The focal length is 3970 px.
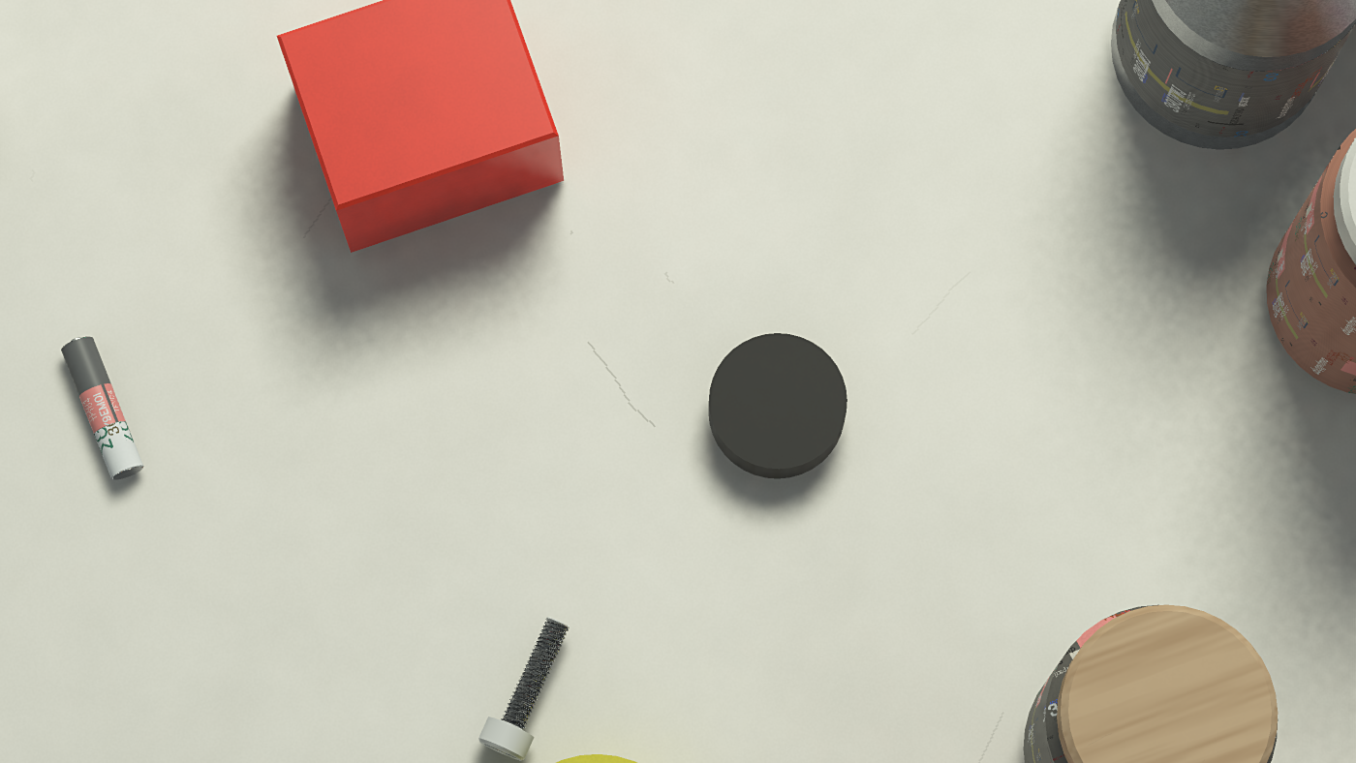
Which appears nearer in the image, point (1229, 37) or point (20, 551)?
point (1229, 37)

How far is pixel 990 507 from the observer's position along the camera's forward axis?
1.21 m

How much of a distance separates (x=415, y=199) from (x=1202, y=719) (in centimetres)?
28.5

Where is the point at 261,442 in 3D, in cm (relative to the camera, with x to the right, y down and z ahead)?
(-12.8, 1.9, 121.8)

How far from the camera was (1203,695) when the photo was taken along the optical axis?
3.617ft

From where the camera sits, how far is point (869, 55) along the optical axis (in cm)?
124.3

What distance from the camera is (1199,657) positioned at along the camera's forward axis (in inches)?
43.49

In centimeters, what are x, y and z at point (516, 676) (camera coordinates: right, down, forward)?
(-4.9, 8.9, 120.4)

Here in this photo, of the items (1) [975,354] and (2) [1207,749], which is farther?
(1) [975,354]

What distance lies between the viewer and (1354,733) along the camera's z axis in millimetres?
1200

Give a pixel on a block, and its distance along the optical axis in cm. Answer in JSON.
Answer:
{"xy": [421, 112], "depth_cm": 118.2}

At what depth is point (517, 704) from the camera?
3.908 ft

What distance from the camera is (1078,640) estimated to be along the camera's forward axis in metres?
1.12

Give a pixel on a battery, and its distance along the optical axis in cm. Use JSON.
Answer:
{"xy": [102, 408], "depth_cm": 121.0}

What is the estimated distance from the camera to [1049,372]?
1.22m

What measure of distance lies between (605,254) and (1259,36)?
0.22 meters

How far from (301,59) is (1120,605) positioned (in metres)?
0.30

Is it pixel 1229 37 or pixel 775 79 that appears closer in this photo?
pixel 1229 37

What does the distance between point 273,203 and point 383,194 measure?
0.222ft
